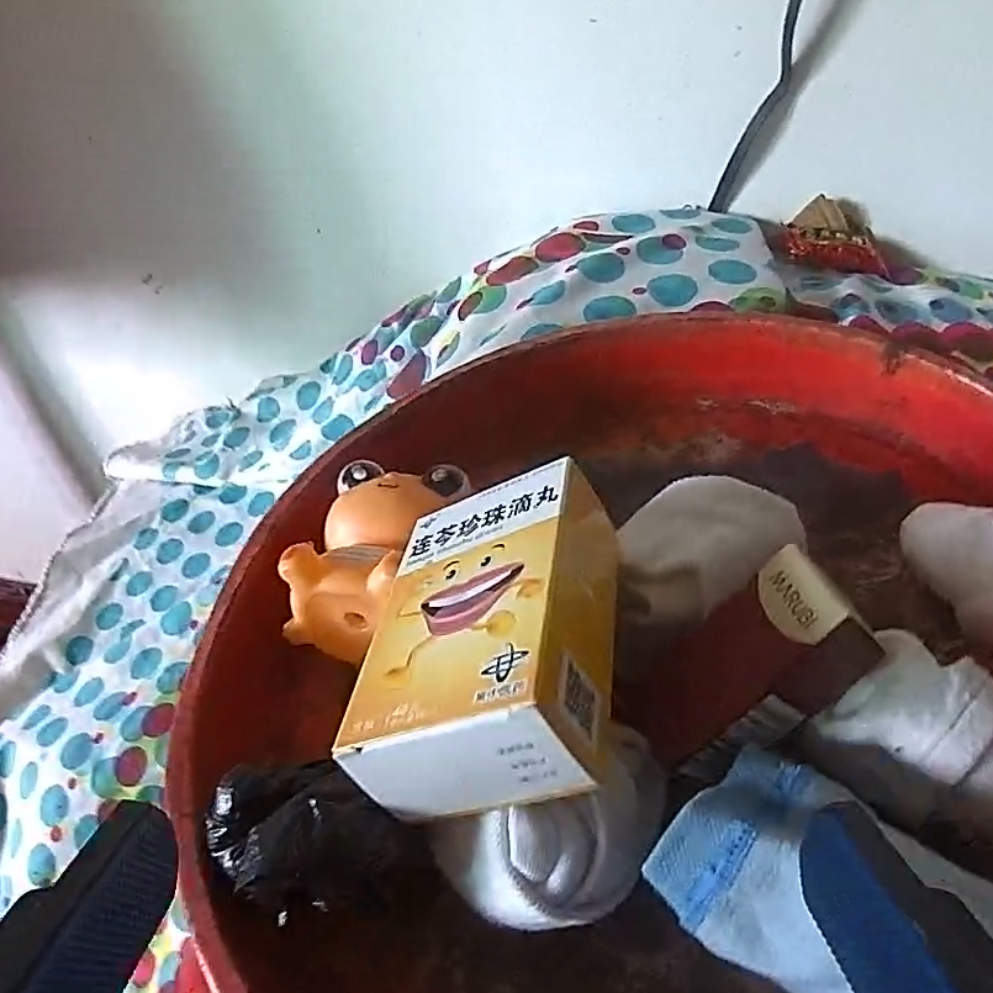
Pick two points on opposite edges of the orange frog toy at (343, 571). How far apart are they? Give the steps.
True size ≈ 6.3 cm
Opposite edges: (299, 643), (405, 473)
Size in pixels = √((405 − 299)² + (643 − 473)²) = 200 px
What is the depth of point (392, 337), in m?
0.49
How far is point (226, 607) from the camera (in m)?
0.23
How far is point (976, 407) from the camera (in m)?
0.24
